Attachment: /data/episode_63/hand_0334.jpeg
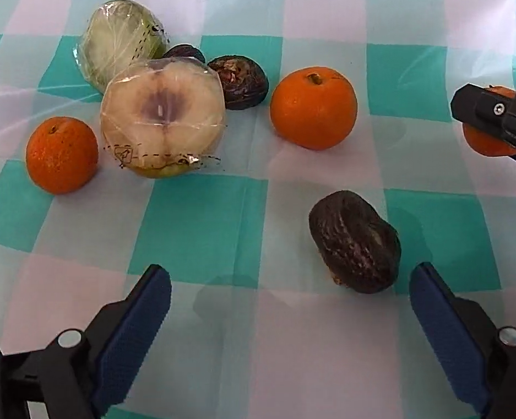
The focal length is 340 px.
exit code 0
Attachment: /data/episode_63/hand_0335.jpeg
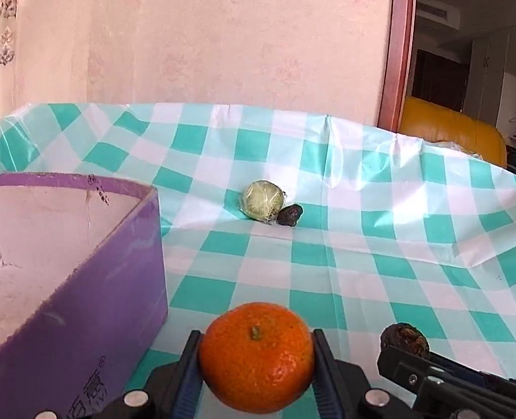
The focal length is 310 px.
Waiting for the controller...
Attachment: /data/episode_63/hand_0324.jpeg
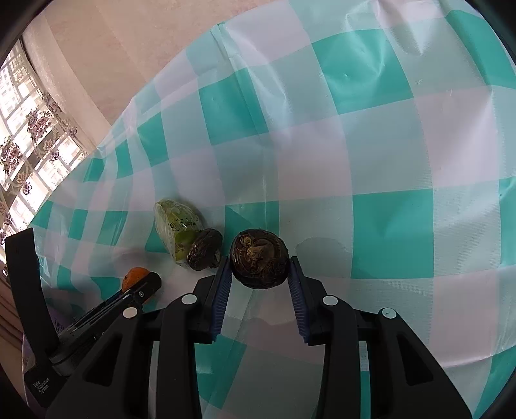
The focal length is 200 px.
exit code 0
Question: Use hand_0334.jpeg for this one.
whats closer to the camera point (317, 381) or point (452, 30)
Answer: point (317, 381)

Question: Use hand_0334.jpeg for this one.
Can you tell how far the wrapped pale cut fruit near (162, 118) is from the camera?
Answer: 14.8 centimetres

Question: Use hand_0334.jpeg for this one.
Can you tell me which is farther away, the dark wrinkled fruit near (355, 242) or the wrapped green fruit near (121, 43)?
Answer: the wrapped green fruit

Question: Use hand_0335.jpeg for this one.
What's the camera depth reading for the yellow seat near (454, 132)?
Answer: 130.5 centimetres

